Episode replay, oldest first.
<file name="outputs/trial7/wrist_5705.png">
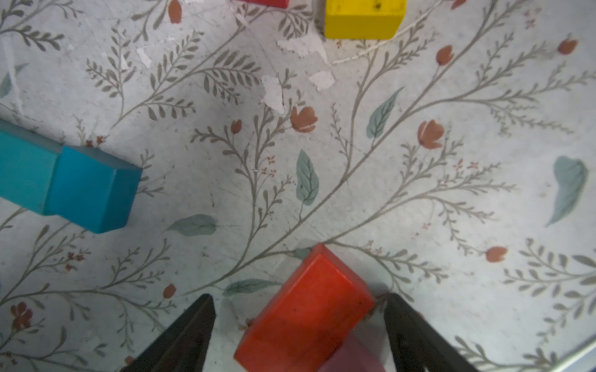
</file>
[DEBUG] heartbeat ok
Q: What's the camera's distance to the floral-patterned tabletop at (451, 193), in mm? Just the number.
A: 92
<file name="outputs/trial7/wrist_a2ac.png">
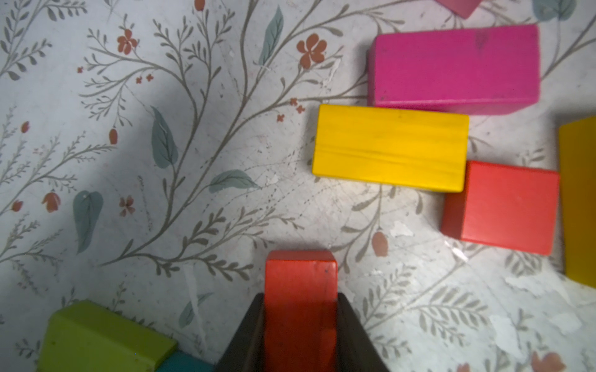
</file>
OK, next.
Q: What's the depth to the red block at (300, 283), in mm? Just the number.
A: 82
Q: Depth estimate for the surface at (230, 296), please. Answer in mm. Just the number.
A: 103
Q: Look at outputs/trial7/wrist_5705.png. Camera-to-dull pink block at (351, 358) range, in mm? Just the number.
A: 87
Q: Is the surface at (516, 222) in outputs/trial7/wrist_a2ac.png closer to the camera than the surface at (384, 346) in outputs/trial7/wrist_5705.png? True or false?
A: true
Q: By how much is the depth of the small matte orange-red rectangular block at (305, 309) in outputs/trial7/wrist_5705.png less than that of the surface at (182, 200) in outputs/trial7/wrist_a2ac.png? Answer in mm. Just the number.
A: 21
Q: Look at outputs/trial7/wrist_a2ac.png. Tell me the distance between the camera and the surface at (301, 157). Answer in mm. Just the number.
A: 101
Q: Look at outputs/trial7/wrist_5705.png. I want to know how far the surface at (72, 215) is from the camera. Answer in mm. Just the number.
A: 94
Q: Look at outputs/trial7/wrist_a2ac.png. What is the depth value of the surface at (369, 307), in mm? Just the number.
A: 95
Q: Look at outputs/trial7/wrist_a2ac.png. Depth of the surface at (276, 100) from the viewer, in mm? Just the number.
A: 104
